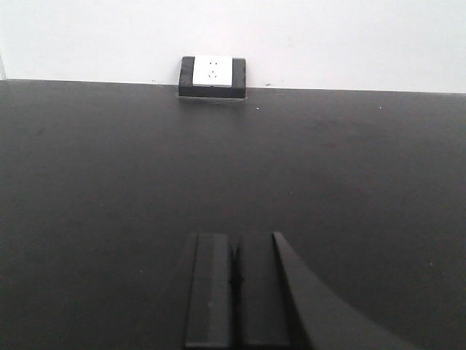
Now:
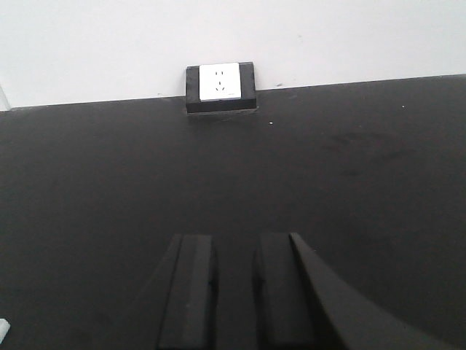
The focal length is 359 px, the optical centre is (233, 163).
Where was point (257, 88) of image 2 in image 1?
[247, 84]
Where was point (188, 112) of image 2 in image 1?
[181, 96]
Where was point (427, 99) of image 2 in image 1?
[403, 105]
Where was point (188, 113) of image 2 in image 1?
[181, 96]
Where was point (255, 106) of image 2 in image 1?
[244, 97]
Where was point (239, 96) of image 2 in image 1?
[229, 84]
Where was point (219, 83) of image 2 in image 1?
[212, 71]
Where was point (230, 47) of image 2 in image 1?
[226, 42]
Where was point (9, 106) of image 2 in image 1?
[4, 76]
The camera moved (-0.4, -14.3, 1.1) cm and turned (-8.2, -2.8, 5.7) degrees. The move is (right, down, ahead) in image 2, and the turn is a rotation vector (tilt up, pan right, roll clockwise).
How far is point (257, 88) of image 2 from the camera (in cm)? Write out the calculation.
Match in image 1: (247, 84)
Lens distortion: small
With the camera's turn undone = (247, 84) rotated by (8.2, 2.8, -5.7) degrees = (255, 26)
Disparity in y = 26 - 88 = -62 px
Pixels from centre = 26 - 163 = -137 px
Depth = (focal length * move down - pixels from centre * move ahead) / disparity = (359 * (-14.3) - (-137) * 1.1) / (-62) = (-5133.7 - (-150.7)) / (-62) = -4983 / (-62) = 80.4 cm
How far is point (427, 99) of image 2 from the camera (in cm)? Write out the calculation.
Match in image 1: (403, 105)
Lens distortion: small
With the camera's turn undone = (403, 105) rotated by (8.2, 2.8, -5.7) degrees = (422, 30)
Disparity in y = 30 - 99 = -69 px
Pixels from centre = 30 - 163 = -133 px
Depth = (focal length * move down - pixels from centre * move ahead) / disparity = (359 * (-14.3) - (-133) * 1.1) / (-69) = (-5133.7 - (-146.3)) / (-69) = -4987.4 / (-69) = 72.3 cm
